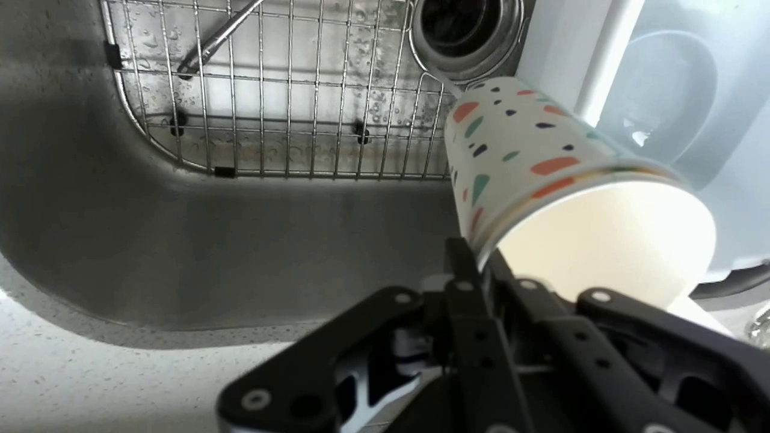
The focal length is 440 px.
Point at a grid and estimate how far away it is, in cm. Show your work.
Position in the image: (325, 107)
Edge pixels: (121, 89), (444, 89)
Span in the image = 444 - 121 = 323 px
Actual span ≈ 32.2 cm
Distance = focal length · actual span / span in the image = 440 · 32.2 / 323 = 43.9 cm
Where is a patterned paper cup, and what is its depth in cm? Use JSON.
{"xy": [592, 217], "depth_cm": 19.9}
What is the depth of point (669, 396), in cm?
10.4
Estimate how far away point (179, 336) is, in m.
0.319
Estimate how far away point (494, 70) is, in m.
0.486
